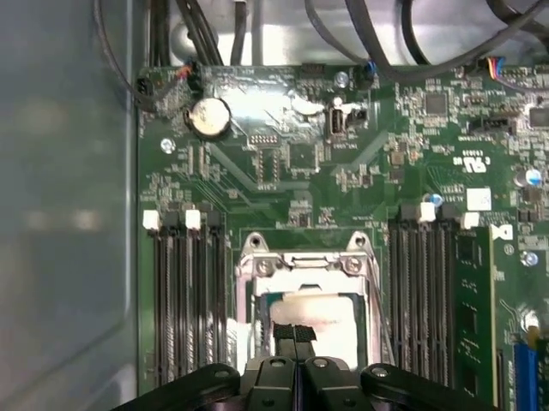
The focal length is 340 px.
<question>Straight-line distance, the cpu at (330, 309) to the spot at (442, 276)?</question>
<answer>about 2.5in</answer>
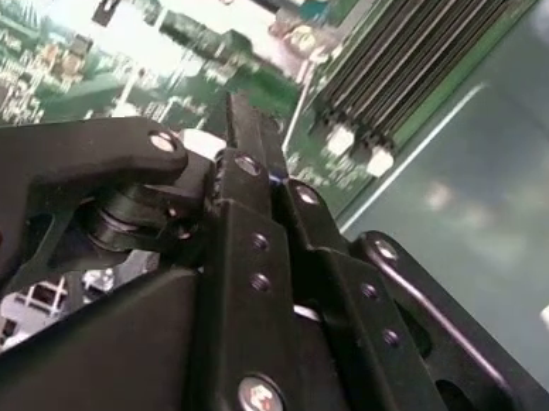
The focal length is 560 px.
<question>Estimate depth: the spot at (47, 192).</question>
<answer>about 3.5in</answer>
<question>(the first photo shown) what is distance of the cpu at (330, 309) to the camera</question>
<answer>about 6.9in</answer>
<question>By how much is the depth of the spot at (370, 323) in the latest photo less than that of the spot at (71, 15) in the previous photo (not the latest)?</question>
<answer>1.4in</answer>
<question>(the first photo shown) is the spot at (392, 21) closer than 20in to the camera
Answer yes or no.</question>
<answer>yes</answer>
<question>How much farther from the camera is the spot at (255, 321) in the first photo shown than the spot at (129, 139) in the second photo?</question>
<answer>2.7in</answer>
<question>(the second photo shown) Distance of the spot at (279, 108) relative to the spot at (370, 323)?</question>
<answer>about 6.2in</answer>
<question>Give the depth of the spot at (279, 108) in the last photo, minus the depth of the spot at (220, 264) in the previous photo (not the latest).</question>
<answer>2.2in</answer>
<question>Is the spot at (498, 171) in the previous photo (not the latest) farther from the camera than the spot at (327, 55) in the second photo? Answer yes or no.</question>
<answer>no</answer>
